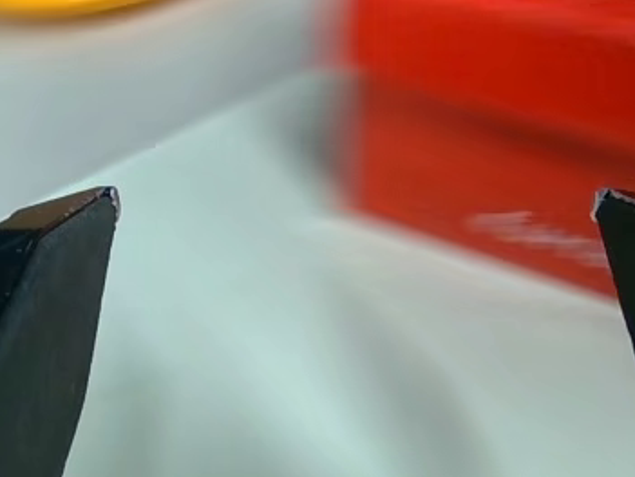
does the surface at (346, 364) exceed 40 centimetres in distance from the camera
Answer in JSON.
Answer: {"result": false}
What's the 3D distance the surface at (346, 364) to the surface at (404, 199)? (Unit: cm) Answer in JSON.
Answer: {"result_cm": 5.2}
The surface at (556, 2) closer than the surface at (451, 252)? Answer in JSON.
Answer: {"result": true}
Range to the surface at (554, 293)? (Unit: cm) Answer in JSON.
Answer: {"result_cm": 18.8}
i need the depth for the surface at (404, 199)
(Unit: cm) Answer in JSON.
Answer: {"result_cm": 20.4}
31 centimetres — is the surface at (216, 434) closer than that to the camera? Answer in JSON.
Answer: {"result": true}
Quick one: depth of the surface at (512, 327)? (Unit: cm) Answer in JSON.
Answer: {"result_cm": 18.3}
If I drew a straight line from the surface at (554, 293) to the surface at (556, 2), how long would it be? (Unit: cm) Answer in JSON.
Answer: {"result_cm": 7.5}
